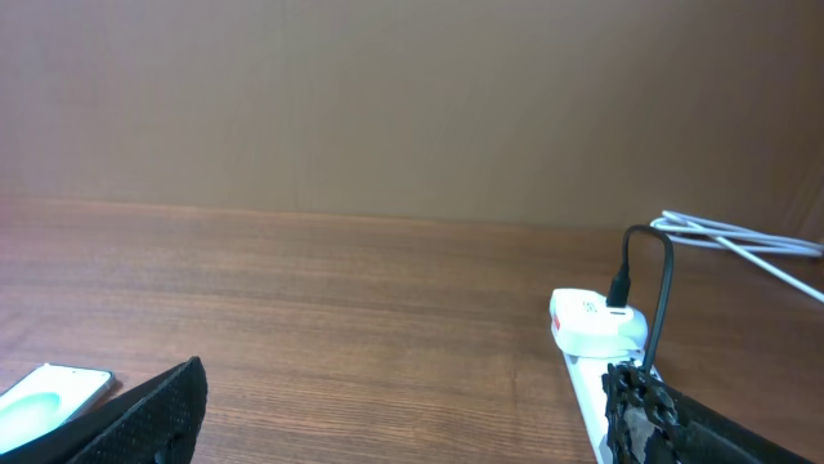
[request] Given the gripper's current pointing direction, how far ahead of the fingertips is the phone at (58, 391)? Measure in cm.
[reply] 16.2 cm
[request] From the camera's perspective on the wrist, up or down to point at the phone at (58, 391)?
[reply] down
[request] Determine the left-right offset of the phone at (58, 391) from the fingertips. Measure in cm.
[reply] 26.7 cm left
